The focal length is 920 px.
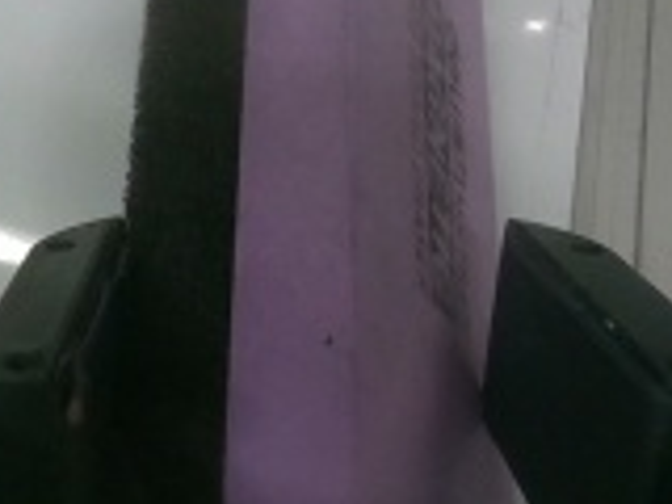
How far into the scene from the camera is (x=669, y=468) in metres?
0.074

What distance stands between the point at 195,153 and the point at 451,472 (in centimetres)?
4.2

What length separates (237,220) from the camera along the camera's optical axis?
8.5 centimetres

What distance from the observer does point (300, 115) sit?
86 mm

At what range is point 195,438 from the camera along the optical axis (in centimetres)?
8.2

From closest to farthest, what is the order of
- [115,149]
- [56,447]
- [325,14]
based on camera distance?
1. [56,447]
2. [325,14]
3. [115,149]

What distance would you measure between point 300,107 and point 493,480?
5.1 cm

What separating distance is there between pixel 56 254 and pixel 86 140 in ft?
0.213

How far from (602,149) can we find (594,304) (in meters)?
0.084

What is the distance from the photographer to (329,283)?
0.080m

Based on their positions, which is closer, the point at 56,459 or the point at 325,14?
the point at 56,459

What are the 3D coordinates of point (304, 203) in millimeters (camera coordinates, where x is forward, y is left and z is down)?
(83, 3, -4)

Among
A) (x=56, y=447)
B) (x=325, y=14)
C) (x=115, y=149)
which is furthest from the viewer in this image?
(x=115, y=149)

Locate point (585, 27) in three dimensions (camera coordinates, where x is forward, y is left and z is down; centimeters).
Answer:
(17.3, -4.5, -4.1)

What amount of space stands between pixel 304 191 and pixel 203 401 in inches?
0.83

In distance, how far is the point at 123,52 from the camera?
6.21 inches

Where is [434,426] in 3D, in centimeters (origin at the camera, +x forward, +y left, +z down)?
(9.2, -0.9, 1.7)

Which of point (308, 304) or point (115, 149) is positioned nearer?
point (308, 304)

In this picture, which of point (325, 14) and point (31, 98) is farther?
point (31, 98)

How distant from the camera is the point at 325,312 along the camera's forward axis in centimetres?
8.0

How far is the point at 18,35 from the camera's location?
6.18 inches

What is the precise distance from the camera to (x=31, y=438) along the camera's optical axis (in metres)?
0.068

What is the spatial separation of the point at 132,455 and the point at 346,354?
0.023 metres
